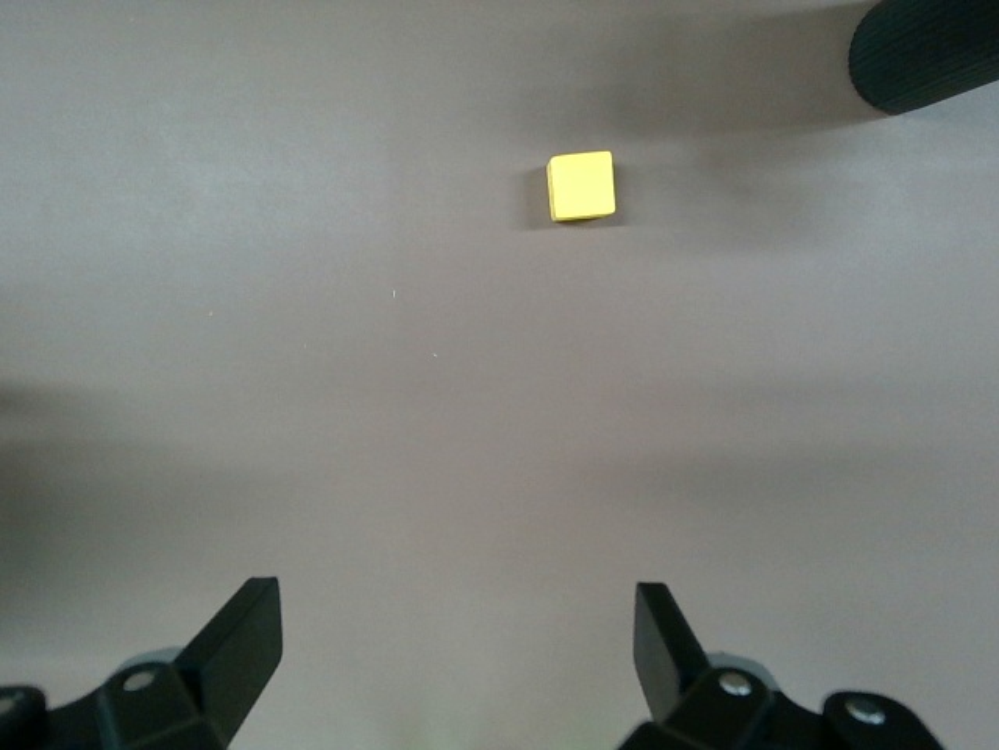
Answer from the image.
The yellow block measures 5 cm across.
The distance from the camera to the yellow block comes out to 48 cm.
